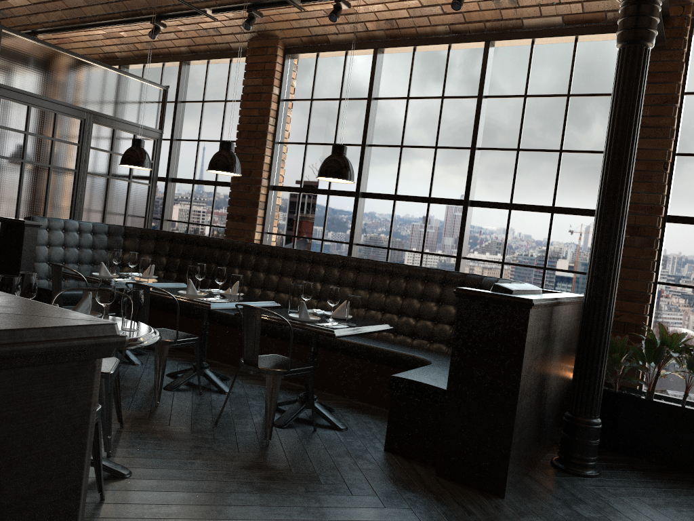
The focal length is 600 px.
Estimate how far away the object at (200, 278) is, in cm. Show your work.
Opposite edges: (202, 263), (198, 292)
Actual span ≈ 25.5 cm
Span in the image = √((202 - 198)² + (292 - 263)²) = 29 px
Distance = focal length × actual span / span in the image = 600 × 25.5 / 29 = 527.6 cm
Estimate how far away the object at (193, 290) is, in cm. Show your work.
Opposite edges: (187, 280), (206, 296)
Actual span ≈ 20.0 cm
Span in the image = √((206 - 187)² + (296 - 280)²) = 25 px
Distance = focal length × actual span / span in the image = 600 × 20.0 / 25 = 480.0 cm
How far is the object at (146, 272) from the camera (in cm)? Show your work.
Opposite edges: (132, 275), (154, 270)
Actual span ≈ 21.1 cm
Span in the image = √((154 - 132)² + (275 - 270)²) = 23 px
Distance = focal length × actual span / span in the image = 600 × 21.1 / 23 = 550.4 cm
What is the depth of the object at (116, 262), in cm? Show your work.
Opposite edges: (117, 249), (114, 273)
Actual span ≈ 23.6 cm
Span in the image = √((117 - 114)² + (273 - 249)²) = 24 px
Distance = focal length × actual span / span in the image = 600 × 23.6 / 24 = 590.0 cm
